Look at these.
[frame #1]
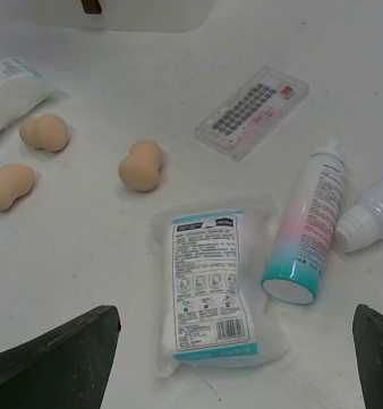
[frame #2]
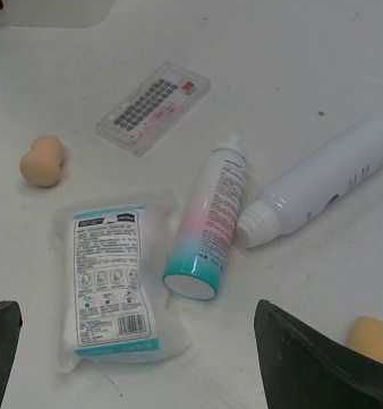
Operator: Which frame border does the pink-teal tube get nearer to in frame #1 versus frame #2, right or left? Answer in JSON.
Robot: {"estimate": "right"}
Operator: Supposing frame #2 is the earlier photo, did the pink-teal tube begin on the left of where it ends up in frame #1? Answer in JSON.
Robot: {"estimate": "yes"}
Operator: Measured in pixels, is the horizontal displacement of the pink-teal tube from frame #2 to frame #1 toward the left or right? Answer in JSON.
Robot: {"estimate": "right"}
